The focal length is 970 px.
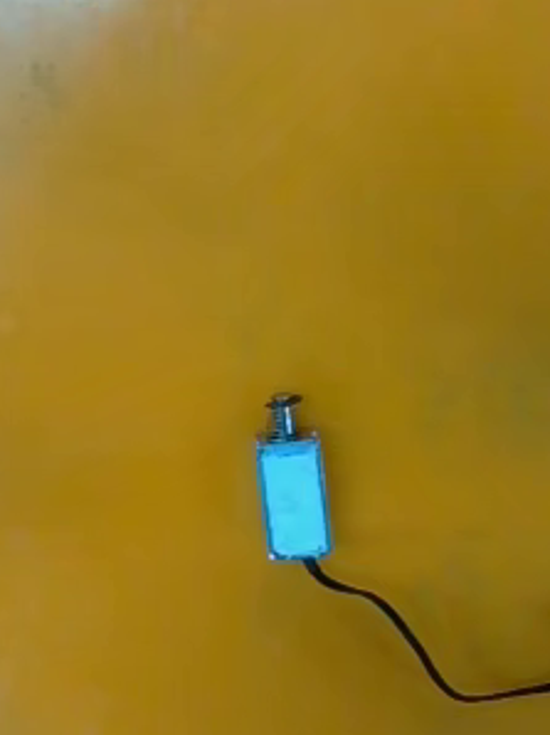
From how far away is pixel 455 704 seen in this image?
0.188 metres

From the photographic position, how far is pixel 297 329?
0.169 metres

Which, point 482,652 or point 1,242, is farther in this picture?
point 482,652

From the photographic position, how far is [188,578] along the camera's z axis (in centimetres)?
18.0

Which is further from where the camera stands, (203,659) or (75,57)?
(203,659)

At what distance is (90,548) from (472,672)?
7.6cm

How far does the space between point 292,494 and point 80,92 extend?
75 millimetres

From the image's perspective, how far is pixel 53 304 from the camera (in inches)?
6.57

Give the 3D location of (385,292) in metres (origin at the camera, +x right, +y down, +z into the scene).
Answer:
(0.019, -0.013, 0.167)

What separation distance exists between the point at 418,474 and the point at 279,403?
0.097 feet

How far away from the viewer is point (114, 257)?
0.165 metres

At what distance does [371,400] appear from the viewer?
0.565 feet

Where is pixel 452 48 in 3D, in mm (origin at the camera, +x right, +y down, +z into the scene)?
(29, -53, 157)

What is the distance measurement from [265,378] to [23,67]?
65mm

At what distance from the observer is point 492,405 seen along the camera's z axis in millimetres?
173

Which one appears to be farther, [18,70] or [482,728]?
[482,728]

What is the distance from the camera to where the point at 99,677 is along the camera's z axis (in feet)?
0.608

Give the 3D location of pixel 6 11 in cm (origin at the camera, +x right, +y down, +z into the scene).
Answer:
(-4.3, -5.7, 15.5)

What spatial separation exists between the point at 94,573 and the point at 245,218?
7.1 cm

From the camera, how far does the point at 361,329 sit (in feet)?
0.553
